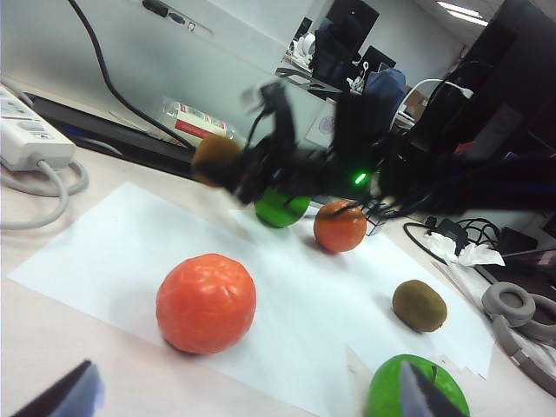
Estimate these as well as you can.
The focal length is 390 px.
Moving forward 190 mm along where it's aimed, does the hand stay short of the apple @ [387, 388]? Format: JSON
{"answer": false}

Robot self-check: advance 600 mm in gripper direction; still short of the power strip @ [26, 139]? Format: JSON
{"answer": false}

What lateral offset do the fingertips have to make up to be aligned with the power strip @ [26, 139], in millimeters? A rough figure will do. Format: JSON Positive means left.
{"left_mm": 231}

how far is the apple @ [387, 388] off the gripper centerline, left or right, in millimeters? A rough figure will do. Format: JSON Count left as positive.
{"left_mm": -91}

